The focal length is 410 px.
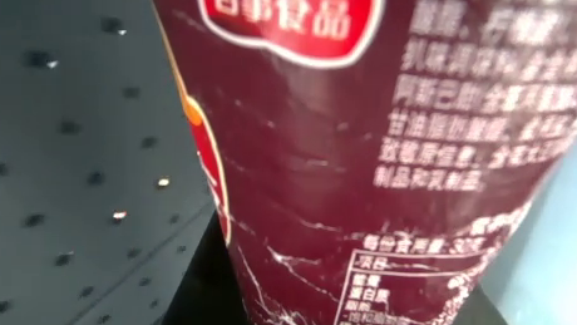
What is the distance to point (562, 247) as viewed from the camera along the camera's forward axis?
0.280 m

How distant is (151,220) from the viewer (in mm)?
191

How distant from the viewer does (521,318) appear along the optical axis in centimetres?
23.7

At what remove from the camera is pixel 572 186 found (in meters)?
0.324

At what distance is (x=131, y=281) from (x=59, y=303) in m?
0.038

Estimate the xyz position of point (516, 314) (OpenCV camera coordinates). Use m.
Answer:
(0.134, 0.090, 0.239)

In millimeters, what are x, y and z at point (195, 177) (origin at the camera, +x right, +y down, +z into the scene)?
(-47, 8, 204)

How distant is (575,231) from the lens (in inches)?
11.47

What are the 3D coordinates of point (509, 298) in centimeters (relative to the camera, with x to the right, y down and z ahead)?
(13.4, 8.2, 24.6)

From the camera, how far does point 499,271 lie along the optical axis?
259 mm

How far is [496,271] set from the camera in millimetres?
259

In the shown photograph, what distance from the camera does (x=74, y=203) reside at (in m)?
0.150

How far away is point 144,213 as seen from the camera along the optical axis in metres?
0.186
